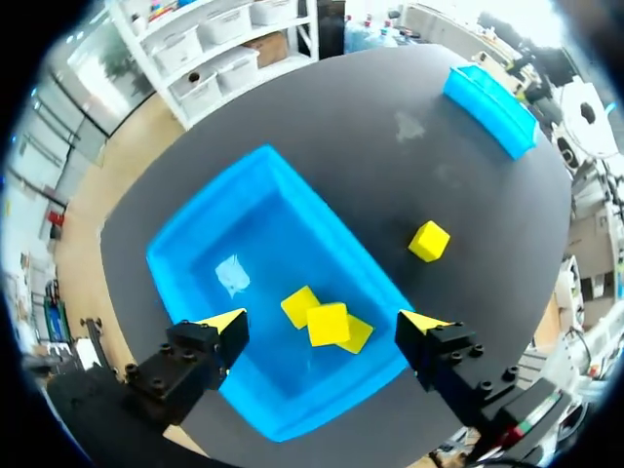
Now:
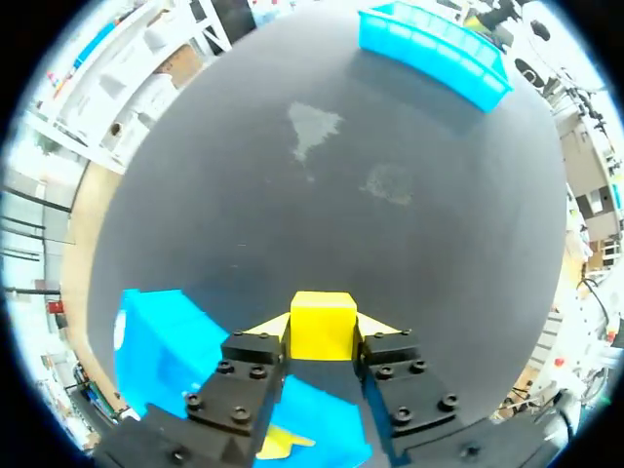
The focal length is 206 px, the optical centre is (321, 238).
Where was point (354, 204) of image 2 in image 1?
[427, 177]
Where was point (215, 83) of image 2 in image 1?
[340, 74]
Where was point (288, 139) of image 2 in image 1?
[393, 128]
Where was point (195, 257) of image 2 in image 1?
[307, 170]
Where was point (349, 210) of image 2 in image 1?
[424, 179]
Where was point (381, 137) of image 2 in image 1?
[447, 150]
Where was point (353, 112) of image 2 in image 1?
[433, 130]
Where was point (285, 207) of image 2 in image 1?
[386, 163]
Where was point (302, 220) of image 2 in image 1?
[395, 174]
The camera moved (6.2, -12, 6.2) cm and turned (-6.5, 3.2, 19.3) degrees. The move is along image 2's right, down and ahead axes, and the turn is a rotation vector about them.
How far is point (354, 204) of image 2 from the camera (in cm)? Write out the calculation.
Same point in image 1: (427, 177)
Lens distortion: too large to triangulate
Depth by eye ≈ 17.6 cm
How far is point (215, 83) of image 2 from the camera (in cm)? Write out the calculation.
Same point in image 1: (340, 74)
Lens distortion: too large to triangulate
Depth by eye ≈ 20.6 cm
